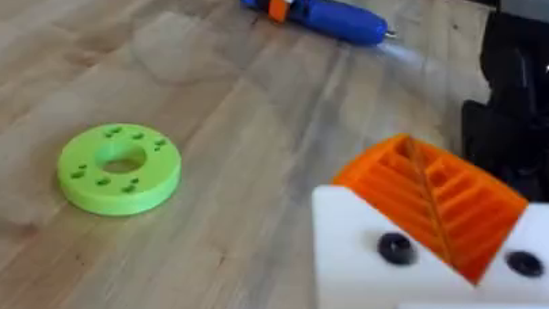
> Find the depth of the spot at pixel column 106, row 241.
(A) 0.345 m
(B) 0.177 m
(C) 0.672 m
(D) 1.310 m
(A)
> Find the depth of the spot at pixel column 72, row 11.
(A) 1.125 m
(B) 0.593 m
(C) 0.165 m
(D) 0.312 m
(B)
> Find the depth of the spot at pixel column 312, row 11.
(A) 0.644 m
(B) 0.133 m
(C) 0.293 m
(A)
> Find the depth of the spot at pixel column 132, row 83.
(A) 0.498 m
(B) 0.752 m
(A)
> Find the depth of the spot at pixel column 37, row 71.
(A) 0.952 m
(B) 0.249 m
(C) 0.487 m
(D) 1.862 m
(C)
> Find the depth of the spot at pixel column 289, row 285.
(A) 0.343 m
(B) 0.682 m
(A)
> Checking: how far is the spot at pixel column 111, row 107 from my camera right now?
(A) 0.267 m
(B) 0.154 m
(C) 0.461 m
(C)
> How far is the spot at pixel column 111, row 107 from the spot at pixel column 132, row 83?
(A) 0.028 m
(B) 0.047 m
(B)
